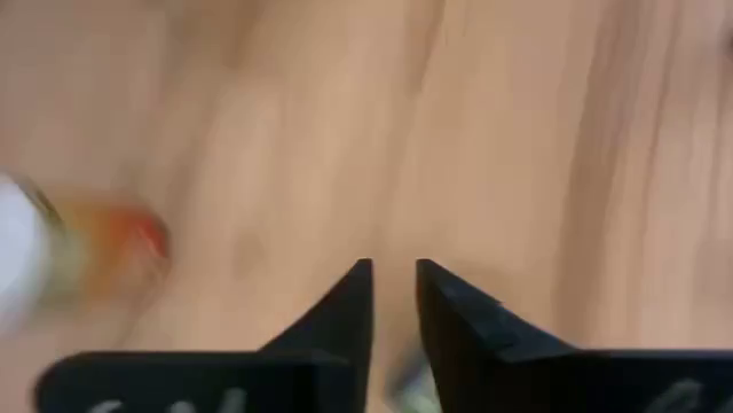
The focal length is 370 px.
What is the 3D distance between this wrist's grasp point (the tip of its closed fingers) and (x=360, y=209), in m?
0.13

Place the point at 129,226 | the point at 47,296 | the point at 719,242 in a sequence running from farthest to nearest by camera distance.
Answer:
the point at 719,242 → the point at 129,226 → the point at 47,296

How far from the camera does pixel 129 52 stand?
25.4 cm

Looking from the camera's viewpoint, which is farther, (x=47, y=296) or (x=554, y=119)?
(x=554, y=119)

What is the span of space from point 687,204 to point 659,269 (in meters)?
0.05

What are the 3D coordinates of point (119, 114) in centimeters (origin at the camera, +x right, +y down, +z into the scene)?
(-16.5, -6.4, 24.8)

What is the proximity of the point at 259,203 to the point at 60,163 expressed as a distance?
0.448ft

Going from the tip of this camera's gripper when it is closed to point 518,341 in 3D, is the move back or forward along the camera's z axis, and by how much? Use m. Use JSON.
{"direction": "back", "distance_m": 0.048}

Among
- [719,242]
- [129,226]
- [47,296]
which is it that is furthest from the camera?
[719,242]

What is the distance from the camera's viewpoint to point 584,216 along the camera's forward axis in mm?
237

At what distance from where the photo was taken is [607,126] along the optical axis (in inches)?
9.67

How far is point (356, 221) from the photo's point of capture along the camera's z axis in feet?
0.78

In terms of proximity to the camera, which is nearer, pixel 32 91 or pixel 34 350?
pixel 34 350

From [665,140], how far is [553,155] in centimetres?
7.7

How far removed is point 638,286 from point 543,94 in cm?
13.7

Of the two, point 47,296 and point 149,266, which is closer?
point 47,296

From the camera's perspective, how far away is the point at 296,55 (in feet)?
0.83

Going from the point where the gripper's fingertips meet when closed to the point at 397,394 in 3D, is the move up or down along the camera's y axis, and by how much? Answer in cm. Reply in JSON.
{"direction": "down", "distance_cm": 9.3}

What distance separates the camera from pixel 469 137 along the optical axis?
24.5cm

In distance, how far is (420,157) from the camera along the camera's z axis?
24.3cm

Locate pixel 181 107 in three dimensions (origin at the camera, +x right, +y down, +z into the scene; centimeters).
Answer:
(-12.3, -6.9, 24.8)

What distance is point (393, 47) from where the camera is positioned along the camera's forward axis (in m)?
0.25

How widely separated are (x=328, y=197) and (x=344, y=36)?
0.11 metres

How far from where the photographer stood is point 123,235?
0.20 metres

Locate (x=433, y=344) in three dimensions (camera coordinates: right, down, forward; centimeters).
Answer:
(1.7, 3.3, 9.1)

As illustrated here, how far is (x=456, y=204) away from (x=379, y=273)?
0.07 m

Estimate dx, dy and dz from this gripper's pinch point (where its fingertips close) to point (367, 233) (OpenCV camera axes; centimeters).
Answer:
(-0.9, -0.3, 12.7)
